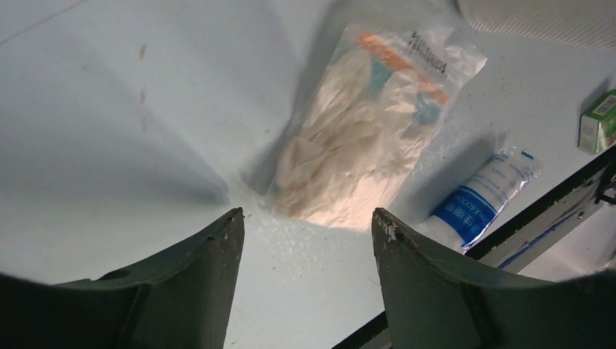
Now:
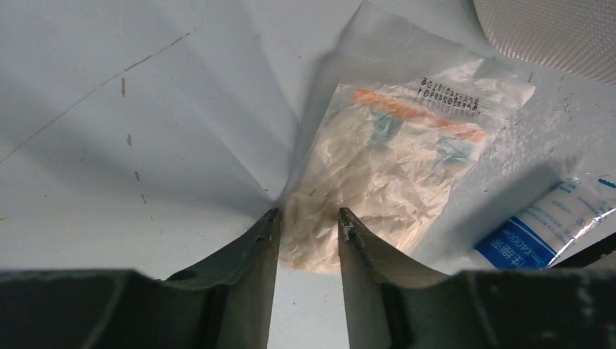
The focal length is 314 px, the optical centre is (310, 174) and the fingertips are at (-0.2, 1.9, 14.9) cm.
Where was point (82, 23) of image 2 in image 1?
out of view
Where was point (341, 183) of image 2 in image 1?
[340, 128]
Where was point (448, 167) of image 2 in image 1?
[421, 123]
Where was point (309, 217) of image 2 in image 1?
[307, 163]
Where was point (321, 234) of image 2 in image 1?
[318, 182]
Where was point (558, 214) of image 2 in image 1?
[496, 179]
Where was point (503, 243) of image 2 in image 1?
[456, 206]
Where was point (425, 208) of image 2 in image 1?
[401, 160]
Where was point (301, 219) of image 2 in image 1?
[299, 164]
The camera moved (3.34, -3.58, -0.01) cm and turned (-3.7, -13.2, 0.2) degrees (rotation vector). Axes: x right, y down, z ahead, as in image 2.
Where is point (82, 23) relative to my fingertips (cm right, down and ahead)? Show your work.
Match in image 1: out of view, so can't triangulate
Depth by eye ≈ 8.9 cm
Right of the camera = (x − centre x) × depth / focal length = (82 − 310) × 8.9 / 314 = -6.5 cm
Down from the camera = (y − centre y) × depth / focal length = (23 − 174) × 8.9 / 314 = -4.3 cm
From the fingertips = (right, down, depth) − fingertips = (-6.5, -4.3, 8.9) − (-0.2, 1.9, 14.9) = (-6.3, -6.2, -6.0) cm
Would closing now pinch that exact spot? no
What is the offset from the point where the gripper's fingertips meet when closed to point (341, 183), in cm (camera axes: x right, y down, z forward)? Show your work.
Match in image 1: (340, 128)
Lens distortion: small
With the camera's turn undone = (340, 128) rotated by (3.7, 13.2, -0.2) degrees = (417, 104)
Shift in y = 104 − 183 = -79 px
Pixels from centre = 104 − 174 = -70 px
Depth = (focal length × move down − pixels from centre × move ahead) / shift = (314 × (-3.58) − (-70) × (-0.01)) / (-79) = (-1124.12 − 0.7) / (-79) = -1124.82 / (-79) = 14.2 cm
Right of the camera = (x − centre x) × depth / focal length = (341 − 310) × 14.2 / 314 = 1.4 cm
Down from the camera = (y − centre y) × depth / focal length = (183 − 174) × 14.2 / 314 = 0.4 cm
From the fingertips = (right, down, depth) − fingertips = (1.4, 0.4, 14.2) − (-0.2, 1.9, 14.9) = (1.6, -1.5, -0.7) cm
Would closing now pinch that exact spot? maybe
